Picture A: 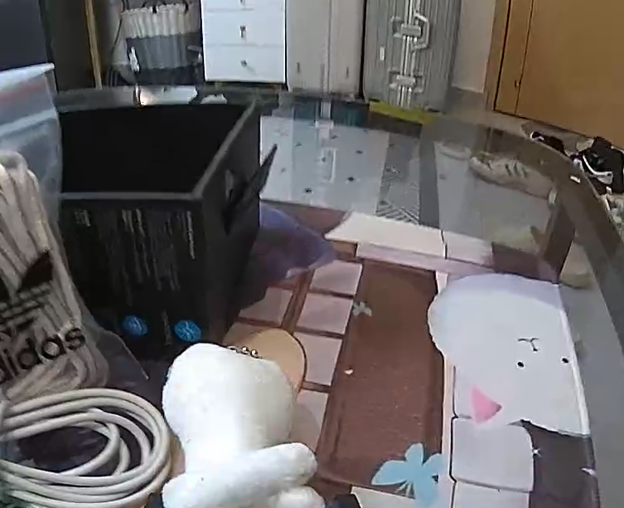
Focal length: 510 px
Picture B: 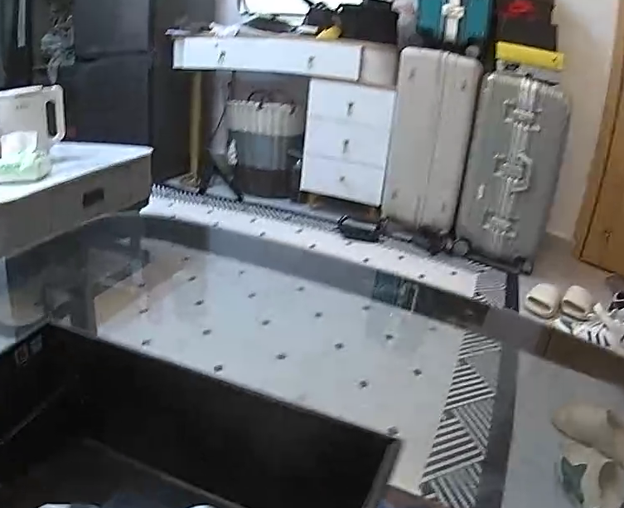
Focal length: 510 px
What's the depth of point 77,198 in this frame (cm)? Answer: 115.9 centimetres.
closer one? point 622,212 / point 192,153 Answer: Point 622,212.
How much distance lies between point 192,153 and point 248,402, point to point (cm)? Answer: 246.6 centimetres.
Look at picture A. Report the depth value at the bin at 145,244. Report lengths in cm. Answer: 16.6 centimetres.
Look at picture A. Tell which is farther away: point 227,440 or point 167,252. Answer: Point 167,252.
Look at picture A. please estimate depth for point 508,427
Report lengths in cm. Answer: 18.1 centimetres.
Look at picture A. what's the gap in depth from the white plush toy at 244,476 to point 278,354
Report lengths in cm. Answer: 10.8 centimetres.
